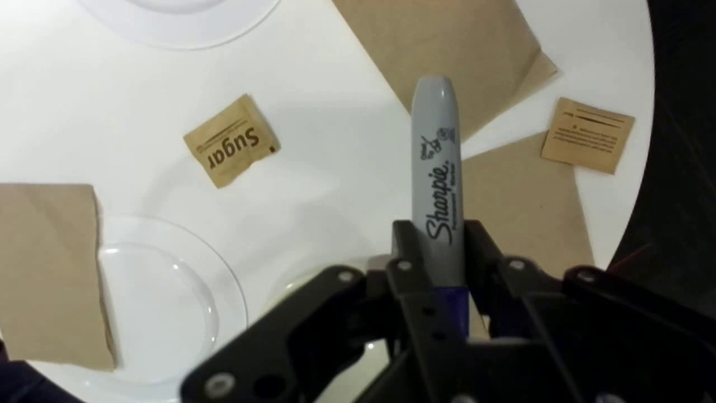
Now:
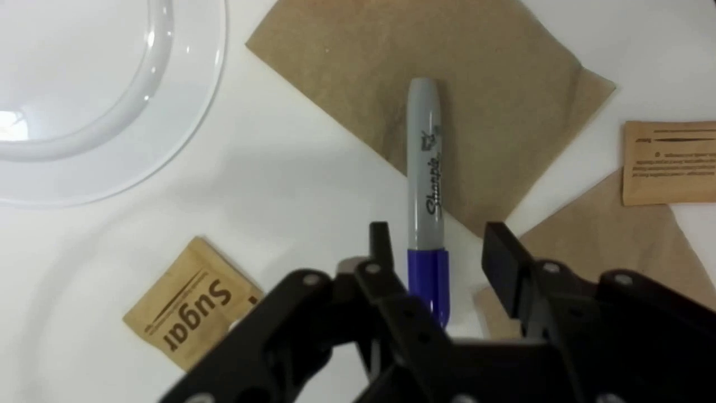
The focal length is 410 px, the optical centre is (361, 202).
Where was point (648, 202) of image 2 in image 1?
[559, 159]
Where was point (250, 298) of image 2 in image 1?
[271, 147]
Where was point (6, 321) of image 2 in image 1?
[109, 115]
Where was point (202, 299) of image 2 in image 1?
[239, 138]
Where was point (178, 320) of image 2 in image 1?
[220, 147]
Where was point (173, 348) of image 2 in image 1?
[212, 166]
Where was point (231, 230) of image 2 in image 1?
[270, 96]
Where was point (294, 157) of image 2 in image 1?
[325, 57]
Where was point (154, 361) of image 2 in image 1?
[197, 171]
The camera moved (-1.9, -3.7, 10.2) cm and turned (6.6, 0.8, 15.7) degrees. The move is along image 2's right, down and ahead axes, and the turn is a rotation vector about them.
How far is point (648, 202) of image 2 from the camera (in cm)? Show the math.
In image 1: (559, 159)
Lens distortion: small
Corrected for the turn = (559, 159) rotated by (-6.6, -0.8, -15.7) degrees = (537, 156)
Parallax in x = 537 - 648 = -111 px
Pixels from centre = 537 - 361 = 176 px
Depth = (focal length * move right - pixels from centre * move ahead) / parallax = (410 * (-1.9) - 176 * 10.2) / (-111) = (-779 - 1795.2) / (-111) = -2574.2 / (-111) = 23.2 cm
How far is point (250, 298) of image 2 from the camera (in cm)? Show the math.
In image 1: (271, 147)
Lens distortion: small
Corrected for the turn = (271, 147) rotated by (-6.6, -0.8, -15.7) degrees = (260, 221)
Parallax in y = 221 - 298 = -77 px
Pixels from centre = 221 - 202 = 19 px
Depth = (focal length * move down - pixels from centre * move ahead) / parallax = (410 * (-3.7) - 19 * 10.2) / (-77) = (-1517 - 193.8) / (-77) = -1710.8 / (-77) = 22.2 cm
